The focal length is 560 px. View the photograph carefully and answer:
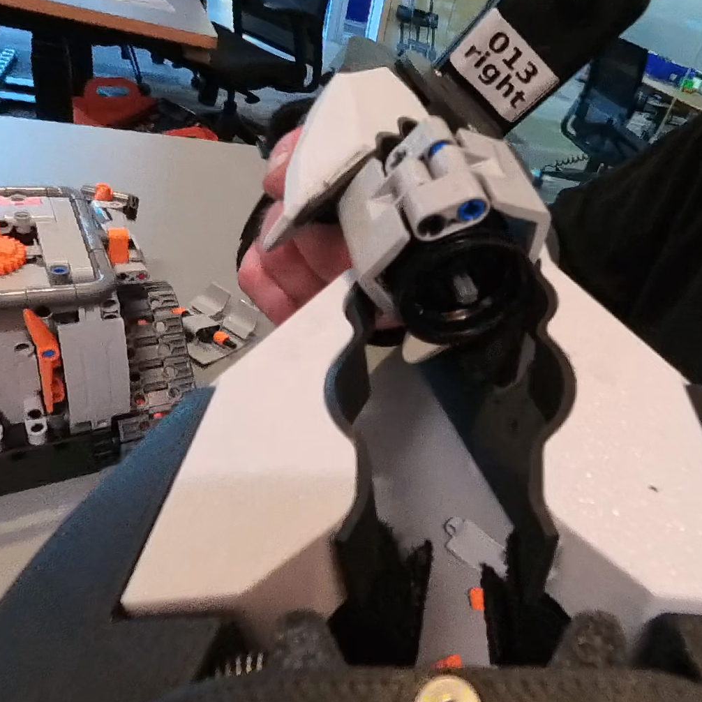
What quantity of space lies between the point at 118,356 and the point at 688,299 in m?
0.339

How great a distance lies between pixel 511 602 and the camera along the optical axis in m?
0.289

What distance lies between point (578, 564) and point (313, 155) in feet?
0.335

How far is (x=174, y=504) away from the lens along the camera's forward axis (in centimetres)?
7.9

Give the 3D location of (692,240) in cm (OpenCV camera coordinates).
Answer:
(23.4, -7.6, 34.6)

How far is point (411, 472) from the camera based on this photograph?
13.99 inches

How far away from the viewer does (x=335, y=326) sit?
0.358 feet

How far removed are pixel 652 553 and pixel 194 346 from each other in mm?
373

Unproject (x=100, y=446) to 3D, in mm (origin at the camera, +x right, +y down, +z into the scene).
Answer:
(-118, 46, 307)

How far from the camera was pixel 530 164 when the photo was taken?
3.441 meters

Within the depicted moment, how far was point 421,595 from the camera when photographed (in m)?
0.289

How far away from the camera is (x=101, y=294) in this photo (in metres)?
0.258

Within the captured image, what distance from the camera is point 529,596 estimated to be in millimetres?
287
